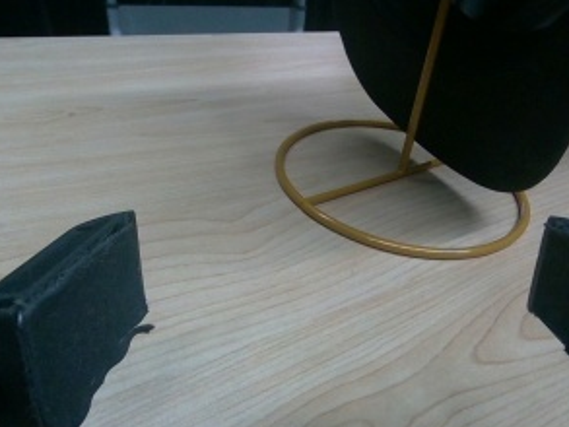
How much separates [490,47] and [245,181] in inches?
5.61

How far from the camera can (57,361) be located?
0.064 metres

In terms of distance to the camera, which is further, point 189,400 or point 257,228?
point 257,228

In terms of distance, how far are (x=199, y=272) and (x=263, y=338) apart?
4.5 centimetres

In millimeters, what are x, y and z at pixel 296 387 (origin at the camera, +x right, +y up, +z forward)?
(4, -59, 142)

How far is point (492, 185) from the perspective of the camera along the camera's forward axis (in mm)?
218

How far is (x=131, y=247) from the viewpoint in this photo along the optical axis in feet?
0.281

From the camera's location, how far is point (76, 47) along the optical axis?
423 millimetres

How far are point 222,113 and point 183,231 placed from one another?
0.146 m

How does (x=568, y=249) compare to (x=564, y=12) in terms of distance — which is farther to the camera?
(x=564, y=12)

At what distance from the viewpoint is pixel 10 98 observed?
1.019 feet

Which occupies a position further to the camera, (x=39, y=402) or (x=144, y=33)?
(x=144, y=33)

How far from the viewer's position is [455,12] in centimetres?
19.9

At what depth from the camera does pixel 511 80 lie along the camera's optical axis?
18.6cm

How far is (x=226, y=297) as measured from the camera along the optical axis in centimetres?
17.3

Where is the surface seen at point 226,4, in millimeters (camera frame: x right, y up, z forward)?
(-235, 847, 1712)

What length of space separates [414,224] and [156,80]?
0.855 feet
